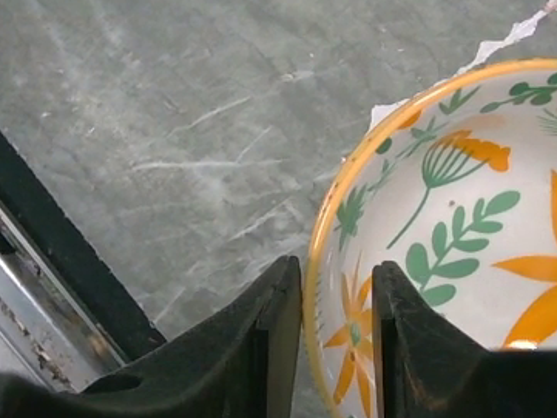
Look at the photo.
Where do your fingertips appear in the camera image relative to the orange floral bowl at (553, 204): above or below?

Below

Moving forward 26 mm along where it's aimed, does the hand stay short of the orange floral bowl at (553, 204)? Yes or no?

Yes

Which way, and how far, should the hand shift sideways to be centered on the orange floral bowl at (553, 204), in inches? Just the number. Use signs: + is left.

-2.5

